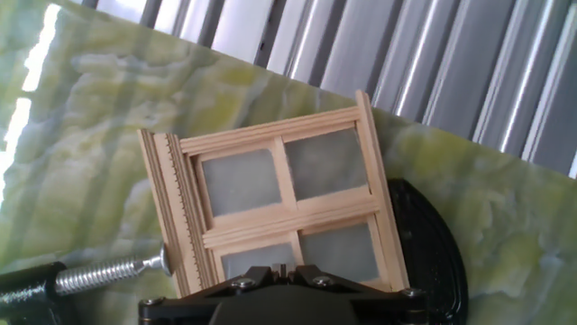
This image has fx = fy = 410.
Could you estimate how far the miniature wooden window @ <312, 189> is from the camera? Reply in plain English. Measured from the camera, the miniature wooden window @ <312, 189> is 11.0 inches away.
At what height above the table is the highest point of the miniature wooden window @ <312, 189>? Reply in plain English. Measured up from the table, the highest point of the miniature wooden window @ <312, 189> is at 1.1 inches.
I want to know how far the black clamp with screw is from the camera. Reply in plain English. In this image, the depth of the black clamp with screw is roughly 9.8 inches.
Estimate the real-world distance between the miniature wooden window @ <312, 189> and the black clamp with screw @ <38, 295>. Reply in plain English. The segment joining the miniature wooden window @ <312, 189> and the black clamp with screw @ <38, 295> has a length of 7.2 inches.
